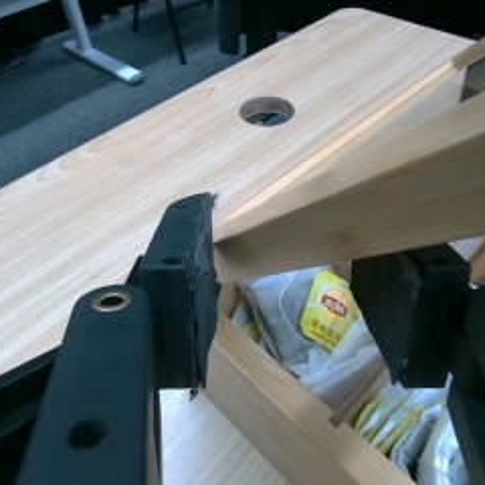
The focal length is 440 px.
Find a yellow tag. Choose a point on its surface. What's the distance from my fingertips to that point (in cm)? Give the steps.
Where the fingertips would meet: pixel (293, 250), depth ≈ 11.2 cm
Yellow tag: pixel (330, 314), depth ≈ 19.3 cm
Ahead = object depth - fingertip depth = 19.3 - 11.2 = 8.1 cm
Right of the fingertips ≈ 2.3 cm
Down from the fingertips ≈ 2.9 cm
Straight-line distance = sqrt(ahead^2 + right^2 + down^2) = sqrt(8.1^2 + 2.3^2 + 2.9^2) = 8.9 cm
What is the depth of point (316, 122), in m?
0.382
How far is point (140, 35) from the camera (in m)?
1.978
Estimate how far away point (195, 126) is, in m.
0.384
